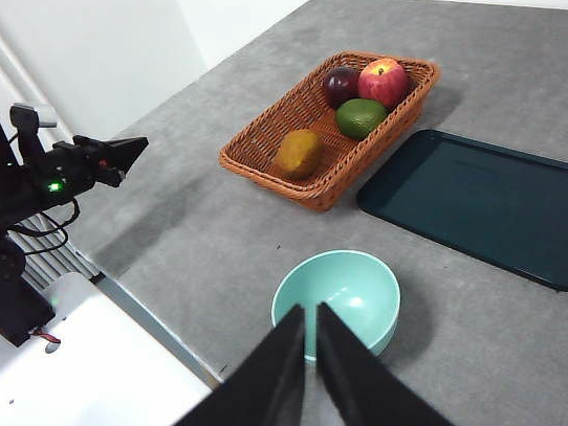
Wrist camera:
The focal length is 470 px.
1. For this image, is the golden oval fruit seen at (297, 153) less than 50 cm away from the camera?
No.
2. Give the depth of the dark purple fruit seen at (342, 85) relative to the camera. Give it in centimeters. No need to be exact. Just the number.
67
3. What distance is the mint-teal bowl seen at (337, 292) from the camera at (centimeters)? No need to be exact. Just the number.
48
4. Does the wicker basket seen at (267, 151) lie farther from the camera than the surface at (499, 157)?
Yes.
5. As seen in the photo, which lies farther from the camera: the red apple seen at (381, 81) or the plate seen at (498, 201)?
red apple
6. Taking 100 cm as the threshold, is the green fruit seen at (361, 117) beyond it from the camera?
No.
